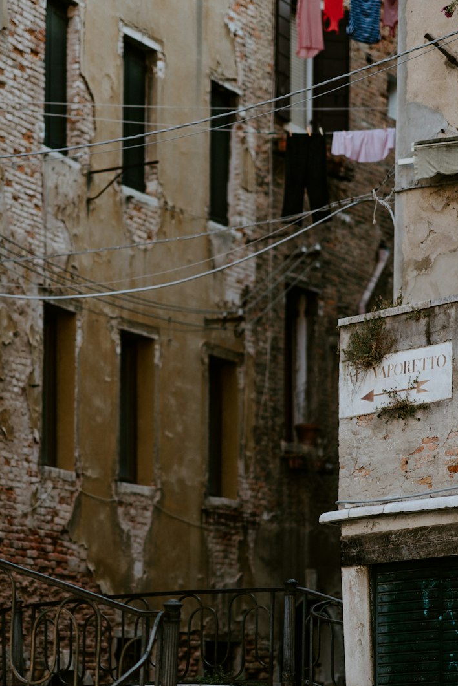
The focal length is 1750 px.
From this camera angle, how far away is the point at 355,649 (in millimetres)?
14465

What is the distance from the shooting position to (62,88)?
21.0m

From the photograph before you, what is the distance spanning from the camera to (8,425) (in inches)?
757

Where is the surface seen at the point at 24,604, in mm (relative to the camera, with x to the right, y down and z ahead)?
(-1959, 2506, 16799)

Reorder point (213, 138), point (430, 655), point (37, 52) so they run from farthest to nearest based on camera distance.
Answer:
point (213, 138), point (37, 52), point (430, 655)

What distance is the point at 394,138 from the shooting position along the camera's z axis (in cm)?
2204

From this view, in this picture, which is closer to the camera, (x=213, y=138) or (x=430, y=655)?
(x=430, y=655)

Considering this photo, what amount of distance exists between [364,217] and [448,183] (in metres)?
11.2

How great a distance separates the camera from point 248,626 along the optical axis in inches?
936

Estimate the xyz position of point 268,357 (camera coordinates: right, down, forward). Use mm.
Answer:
(560, 209, 24689)

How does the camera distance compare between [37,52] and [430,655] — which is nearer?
[430,655]

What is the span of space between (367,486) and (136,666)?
4.08 m

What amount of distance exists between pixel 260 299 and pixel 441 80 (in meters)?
8.76

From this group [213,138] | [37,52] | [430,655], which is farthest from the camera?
[213,138]

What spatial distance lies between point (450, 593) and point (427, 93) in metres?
4.79

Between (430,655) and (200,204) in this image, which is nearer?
(430,655)

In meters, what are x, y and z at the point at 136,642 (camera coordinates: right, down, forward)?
(-1.08, 3.52, 20.67)

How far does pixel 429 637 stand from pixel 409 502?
42.4 inches

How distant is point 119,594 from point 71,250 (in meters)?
4.19

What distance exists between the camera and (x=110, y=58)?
71.1 ft

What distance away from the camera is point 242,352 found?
24.1m

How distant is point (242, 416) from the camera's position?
945 inches

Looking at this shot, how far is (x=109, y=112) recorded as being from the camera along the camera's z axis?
2157cm
